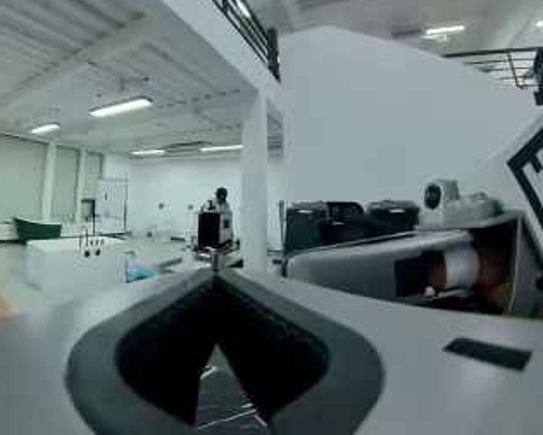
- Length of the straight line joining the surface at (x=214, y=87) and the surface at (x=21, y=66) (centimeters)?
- Straight-line distance, the surface at (x=214, y=87) to the surface at (x=21, y=66): 261.7 cm.
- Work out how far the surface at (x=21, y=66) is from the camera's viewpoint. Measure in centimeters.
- In this image, the depth of the surface at (x=21, y=66) is roughly 186.3 cm.
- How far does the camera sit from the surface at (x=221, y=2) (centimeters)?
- Relative to the camera, the surface at (x=221, y=2) sits at a depth of 219.1 cm.
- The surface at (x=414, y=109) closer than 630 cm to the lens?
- yes
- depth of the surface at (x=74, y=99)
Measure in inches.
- The surface at (x=74, y=99) sits 120.9 in from the camera.
